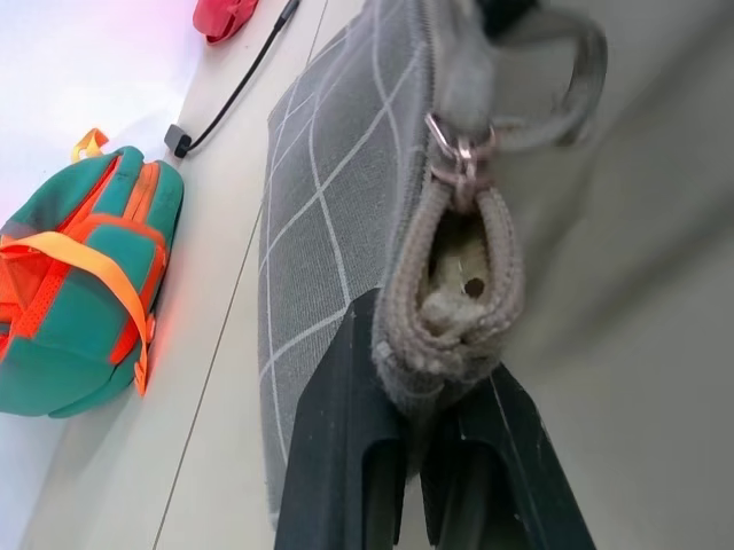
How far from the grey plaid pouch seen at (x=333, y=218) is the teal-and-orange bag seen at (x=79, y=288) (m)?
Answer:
Around 0.249 m
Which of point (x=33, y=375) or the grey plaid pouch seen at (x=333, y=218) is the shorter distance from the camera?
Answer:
The grey plaid pouch seen at (x=333, y=218)
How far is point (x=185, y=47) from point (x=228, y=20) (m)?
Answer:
Around 0.174 m
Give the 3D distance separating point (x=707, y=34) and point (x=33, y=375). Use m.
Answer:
Around 0.396 m
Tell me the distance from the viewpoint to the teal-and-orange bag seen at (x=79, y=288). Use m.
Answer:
Around 0.299 m
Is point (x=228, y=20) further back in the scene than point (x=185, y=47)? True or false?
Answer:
False
